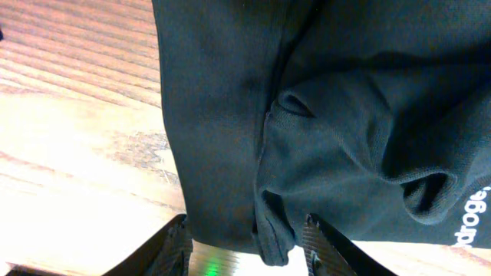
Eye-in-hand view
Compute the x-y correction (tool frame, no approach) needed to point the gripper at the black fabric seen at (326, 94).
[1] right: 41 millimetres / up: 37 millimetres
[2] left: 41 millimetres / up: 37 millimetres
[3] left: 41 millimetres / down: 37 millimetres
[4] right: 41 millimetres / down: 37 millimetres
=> 1
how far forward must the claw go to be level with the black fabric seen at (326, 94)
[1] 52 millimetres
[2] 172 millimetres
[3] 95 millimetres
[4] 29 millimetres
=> 1
